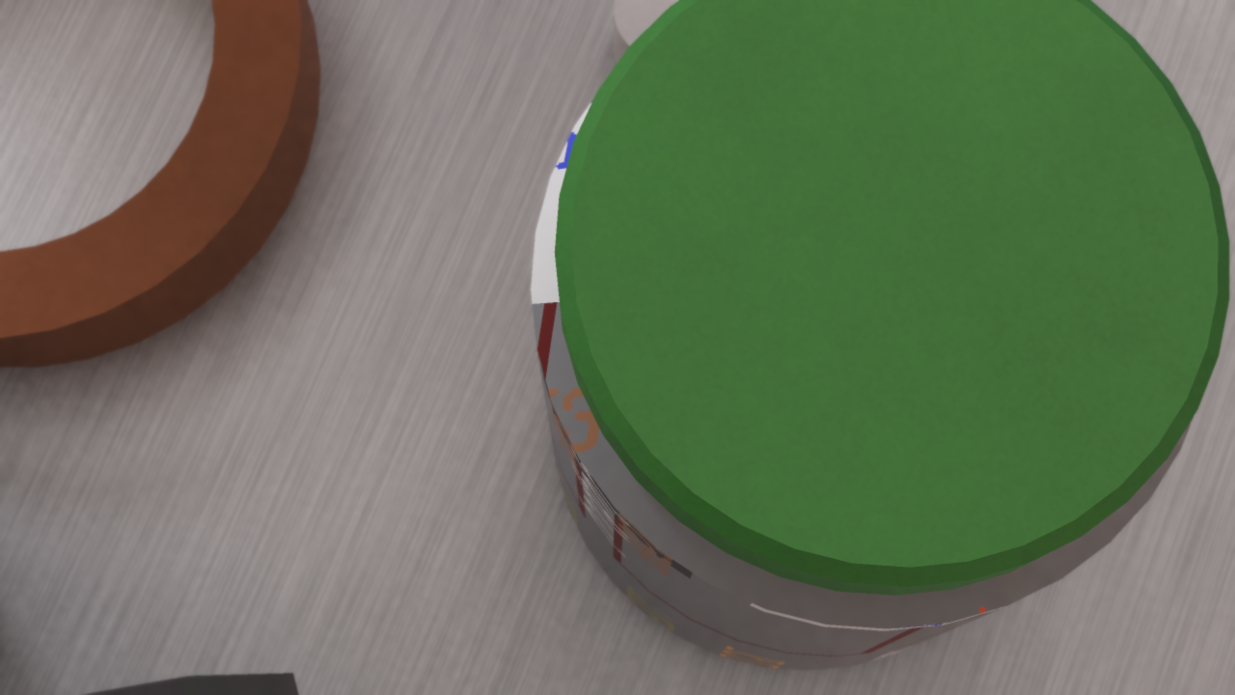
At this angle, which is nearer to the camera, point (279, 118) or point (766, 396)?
point (766, 396)

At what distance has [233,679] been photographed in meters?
0.17

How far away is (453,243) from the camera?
1.183ft

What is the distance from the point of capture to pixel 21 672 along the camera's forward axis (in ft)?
1.13

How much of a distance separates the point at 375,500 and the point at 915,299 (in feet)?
0.48

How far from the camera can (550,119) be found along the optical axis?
0.37 meters

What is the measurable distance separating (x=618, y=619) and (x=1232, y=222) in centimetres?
13.3

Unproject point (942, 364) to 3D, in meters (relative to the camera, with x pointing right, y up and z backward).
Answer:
(0.038, -0.002, -0.230)

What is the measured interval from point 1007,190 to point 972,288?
0.01 metres

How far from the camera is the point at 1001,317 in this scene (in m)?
0.23

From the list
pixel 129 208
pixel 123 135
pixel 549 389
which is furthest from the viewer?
pixel 123 135

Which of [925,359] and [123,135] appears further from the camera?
[123,135]

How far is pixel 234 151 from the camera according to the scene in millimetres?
339

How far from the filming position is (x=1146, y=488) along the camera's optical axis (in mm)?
246

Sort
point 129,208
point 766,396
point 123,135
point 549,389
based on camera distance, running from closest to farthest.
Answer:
point 766,396, point 549,389, point 129,208, point 123,135

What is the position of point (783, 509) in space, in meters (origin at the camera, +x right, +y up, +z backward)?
(0.019, -0.018, -0.226)

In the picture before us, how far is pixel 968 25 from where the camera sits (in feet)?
0.78

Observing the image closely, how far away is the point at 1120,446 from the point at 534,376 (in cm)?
14.7

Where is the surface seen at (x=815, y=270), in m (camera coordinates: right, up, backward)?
(0.023, 0.009, -0.232)

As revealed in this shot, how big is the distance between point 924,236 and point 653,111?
3.5cm

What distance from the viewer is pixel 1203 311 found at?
0.758ft

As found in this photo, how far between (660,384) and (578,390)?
0.064 feet
